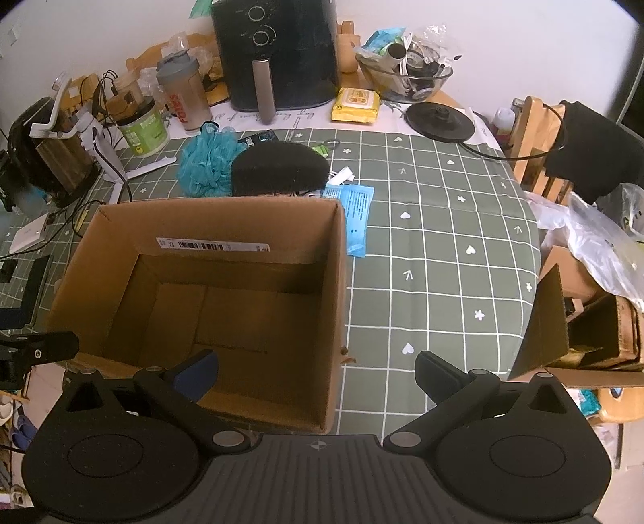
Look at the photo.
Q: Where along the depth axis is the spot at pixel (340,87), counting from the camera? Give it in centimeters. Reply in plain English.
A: In this image, the depth of the spot at pixel (340,87) is roughly 59.2 cm.
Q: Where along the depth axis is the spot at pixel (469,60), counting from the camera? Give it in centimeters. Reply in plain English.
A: In this image, the depth of the spot at pixel (469,60) is roughly 64.4 cm.
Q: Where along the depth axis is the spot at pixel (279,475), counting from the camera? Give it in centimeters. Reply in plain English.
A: In this image, the depth of the spot at pixel (279,475) is roughly 4.4 cm.
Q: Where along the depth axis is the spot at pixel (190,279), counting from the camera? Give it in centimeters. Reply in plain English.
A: In this image, the depth of the spot at pixel (190,279) is roughly 37.5 cm.
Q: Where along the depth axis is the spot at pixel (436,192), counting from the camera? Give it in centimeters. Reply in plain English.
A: In this image, the depth of the spot at pixel (436,192) is roughly 44.6 cm.
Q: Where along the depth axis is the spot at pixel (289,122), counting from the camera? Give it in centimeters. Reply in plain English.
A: In this image, the depth of the spot at pixel (289,122) is roughly 57.0 cm.
